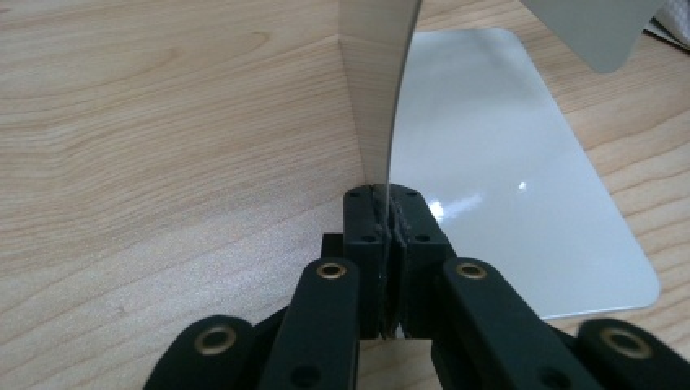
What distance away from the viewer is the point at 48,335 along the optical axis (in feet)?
0.319

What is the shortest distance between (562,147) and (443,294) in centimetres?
10.3

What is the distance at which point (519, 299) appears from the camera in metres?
0.061

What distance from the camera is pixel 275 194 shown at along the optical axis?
123mm

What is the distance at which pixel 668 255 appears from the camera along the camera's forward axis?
0.114m

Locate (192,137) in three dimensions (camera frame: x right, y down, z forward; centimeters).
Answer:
(-5.9, -2.3, 13.6)

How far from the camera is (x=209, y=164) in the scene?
0.424 feet

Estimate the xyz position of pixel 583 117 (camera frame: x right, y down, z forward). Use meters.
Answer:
(0.099, -0.033, 0.147)

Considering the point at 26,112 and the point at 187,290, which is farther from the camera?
the point at 26,112

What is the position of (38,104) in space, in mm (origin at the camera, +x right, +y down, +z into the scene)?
(-125, -37, 143)

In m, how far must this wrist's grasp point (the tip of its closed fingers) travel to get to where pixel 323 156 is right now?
0.034

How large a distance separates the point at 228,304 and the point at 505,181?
0.103 metres

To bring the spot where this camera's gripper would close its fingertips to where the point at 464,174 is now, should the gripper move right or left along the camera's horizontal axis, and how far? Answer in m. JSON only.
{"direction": "right", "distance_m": 0.034}

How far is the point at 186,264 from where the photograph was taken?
0.359 feet

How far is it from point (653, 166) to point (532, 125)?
4.6 centimetres

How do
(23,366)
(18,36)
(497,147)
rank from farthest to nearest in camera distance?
(18,36) > (497,147) > (23,366)

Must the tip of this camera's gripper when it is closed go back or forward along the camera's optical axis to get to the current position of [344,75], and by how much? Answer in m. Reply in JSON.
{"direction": "forward", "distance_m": 0.043}

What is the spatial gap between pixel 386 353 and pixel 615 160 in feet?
0.381

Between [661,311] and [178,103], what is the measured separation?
0.184m

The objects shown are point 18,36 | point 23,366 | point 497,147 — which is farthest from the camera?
point 18,36

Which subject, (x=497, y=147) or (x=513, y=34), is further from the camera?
(x=513, y=34)

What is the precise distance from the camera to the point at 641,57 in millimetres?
169

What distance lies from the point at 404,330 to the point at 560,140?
108mm

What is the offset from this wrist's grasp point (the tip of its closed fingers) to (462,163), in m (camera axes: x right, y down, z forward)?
(0.034, -0.020, 0.019)

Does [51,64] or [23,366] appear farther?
[51,64]

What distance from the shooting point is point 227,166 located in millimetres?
129

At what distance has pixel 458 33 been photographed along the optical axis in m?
0.175
